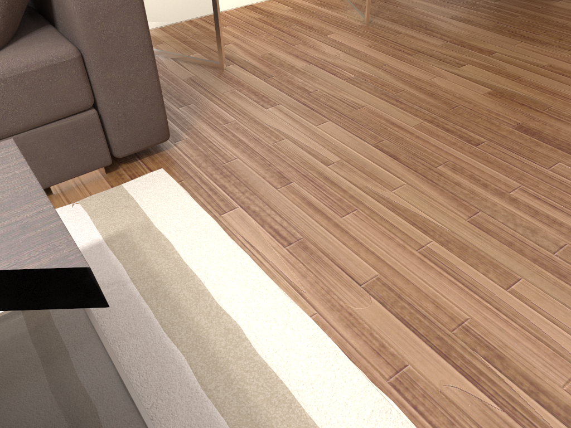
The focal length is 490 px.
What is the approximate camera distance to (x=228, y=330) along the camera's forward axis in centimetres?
143

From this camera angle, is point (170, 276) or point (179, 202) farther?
point (179, 202)

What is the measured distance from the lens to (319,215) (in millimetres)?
1825

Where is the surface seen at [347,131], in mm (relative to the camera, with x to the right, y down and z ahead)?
(284, -382, 2279)

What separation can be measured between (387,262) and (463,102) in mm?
1231

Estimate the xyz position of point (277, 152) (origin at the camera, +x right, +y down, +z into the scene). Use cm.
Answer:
(-3, -27, 216)

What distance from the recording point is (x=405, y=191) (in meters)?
1.92

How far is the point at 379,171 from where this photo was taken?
203 cm

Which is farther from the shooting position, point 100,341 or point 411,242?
point 411,242

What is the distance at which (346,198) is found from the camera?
1.90 metres

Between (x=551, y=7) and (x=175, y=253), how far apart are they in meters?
3.32

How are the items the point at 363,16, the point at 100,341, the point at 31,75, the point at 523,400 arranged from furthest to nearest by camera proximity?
the point at 363,16, the point at 31,75, the point at 523,400, the point at 100,341

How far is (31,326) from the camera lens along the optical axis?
1132 millimetres

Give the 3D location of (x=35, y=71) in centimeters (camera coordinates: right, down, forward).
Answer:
(-84, -48, 166)

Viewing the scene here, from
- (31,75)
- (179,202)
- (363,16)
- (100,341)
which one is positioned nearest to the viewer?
(100,341)

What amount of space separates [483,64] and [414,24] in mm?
725

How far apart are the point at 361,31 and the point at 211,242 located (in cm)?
214

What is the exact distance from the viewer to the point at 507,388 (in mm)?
1277

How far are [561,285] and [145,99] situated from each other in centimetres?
163

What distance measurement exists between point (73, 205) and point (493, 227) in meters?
1.56

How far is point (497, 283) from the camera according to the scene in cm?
155

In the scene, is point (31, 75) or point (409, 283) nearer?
point (409, 283)

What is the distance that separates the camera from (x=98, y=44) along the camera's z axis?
1751 millimetres
